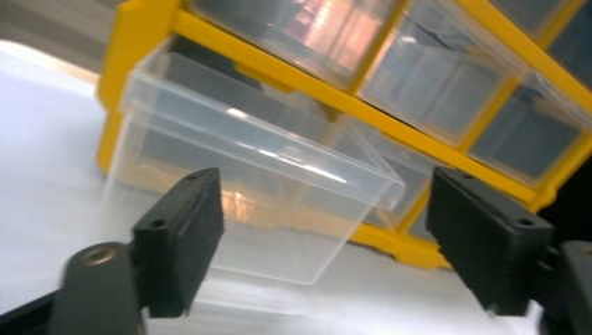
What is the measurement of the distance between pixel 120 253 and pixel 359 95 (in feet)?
0.622

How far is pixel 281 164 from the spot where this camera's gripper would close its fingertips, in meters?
0.020

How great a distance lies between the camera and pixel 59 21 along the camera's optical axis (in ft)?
3.252

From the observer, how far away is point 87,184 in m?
0.188

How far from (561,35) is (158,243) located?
316 millimetres

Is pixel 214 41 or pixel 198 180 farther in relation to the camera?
pixel 214 41

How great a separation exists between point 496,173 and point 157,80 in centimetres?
29.6

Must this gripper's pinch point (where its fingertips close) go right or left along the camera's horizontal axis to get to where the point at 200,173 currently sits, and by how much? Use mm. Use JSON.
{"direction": "left", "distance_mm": 39}

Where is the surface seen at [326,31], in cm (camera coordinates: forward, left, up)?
(19.2, -1.9, 8.7)

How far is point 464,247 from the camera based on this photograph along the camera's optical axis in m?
0.086

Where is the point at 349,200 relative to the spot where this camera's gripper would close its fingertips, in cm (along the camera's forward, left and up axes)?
(3.1, -1.6, -0.8)

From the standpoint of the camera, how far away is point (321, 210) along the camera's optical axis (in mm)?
146

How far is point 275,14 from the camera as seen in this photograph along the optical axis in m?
0.181

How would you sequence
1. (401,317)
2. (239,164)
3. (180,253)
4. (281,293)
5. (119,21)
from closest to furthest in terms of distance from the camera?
(180,253)
(239,164)
(119,21)
(281,293)
(401,317)

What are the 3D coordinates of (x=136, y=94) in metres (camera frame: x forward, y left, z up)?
(0.098, 0.052, 0.024)

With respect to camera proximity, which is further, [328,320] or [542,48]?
[542,48]

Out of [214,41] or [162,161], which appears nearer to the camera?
[162,161]

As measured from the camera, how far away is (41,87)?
0.255m

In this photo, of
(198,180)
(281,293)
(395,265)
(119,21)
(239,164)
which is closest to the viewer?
(198,180)

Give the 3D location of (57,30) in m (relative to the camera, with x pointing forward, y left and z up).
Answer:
(1.000, 0.794, 0.458)

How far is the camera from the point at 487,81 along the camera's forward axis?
23.8cm

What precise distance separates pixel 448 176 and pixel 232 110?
0.076m

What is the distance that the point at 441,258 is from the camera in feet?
1.023

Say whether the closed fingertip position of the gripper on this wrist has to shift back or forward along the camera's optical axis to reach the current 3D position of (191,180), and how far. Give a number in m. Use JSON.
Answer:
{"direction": "back", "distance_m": 0.027}

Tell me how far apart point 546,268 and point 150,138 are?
0.124 metres

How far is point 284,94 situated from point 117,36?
0.097m

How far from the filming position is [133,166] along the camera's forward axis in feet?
0.401
